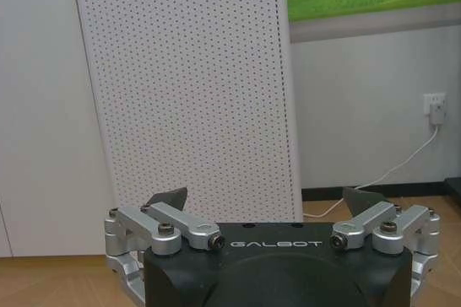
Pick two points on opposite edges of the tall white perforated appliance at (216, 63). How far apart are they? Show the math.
Actual size: about 52.8 cm
Endpoints: (90, 73), (289, 58)
Apparent size = sqrt((289 - 90)^2 + (73 - 58)^2) = 200 px
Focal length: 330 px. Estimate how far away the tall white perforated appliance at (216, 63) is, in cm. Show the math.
Distance from the camera = focal length * actual size / apparent size = 330 * 52.8 / 200 = 87.1 cm
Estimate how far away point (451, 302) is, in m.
0.812
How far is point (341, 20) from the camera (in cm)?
128.4
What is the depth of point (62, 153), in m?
0.981
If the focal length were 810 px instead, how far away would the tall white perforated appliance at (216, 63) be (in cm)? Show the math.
Distance from the camera = focal length * actual size / apparent size = 810 * 52.8 / 200 = 213.8 cm
